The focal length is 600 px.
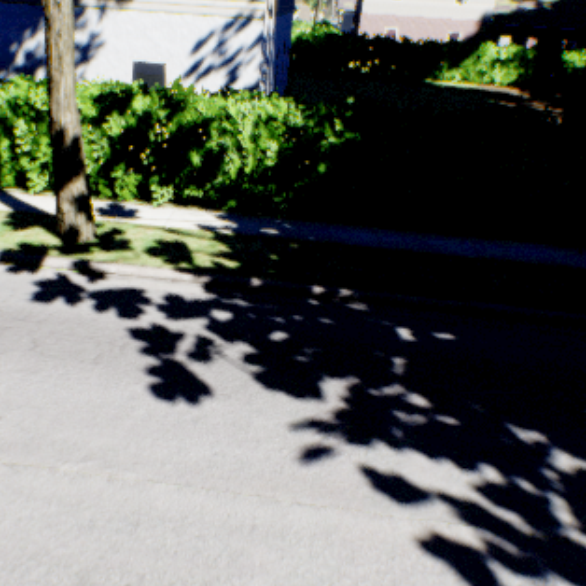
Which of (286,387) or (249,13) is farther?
(249,13)

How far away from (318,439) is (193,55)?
426 inches

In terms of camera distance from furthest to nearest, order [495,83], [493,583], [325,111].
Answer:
[495,83], [325,111], [493,583]

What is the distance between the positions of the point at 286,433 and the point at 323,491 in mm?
851

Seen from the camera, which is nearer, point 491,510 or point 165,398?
point 491,510

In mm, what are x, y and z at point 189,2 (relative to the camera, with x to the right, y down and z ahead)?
(-2366, -6418, 13495)

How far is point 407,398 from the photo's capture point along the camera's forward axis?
6.96 m

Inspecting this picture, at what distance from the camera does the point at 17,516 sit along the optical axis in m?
4.63

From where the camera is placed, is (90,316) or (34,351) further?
(90,316)

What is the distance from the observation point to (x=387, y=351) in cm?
790

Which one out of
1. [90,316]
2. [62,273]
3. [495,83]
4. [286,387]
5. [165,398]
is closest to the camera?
[165,398]

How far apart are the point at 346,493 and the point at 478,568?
1205 mm

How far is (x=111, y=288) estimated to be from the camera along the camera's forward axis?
8.69 m

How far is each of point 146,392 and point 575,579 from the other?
430cm

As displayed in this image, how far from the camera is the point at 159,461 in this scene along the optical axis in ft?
17.9

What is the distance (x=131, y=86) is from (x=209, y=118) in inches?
85.9

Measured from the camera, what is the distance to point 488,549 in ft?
16.5

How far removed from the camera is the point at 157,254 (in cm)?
974

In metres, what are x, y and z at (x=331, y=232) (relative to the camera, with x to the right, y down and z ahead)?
(0.67, -1.12, 11.63)

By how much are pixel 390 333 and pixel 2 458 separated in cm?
520

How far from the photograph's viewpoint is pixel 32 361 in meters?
6.70

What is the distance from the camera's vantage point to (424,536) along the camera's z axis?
16.6ft

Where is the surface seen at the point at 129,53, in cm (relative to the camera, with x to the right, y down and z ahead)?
(-386, -557, 1393)
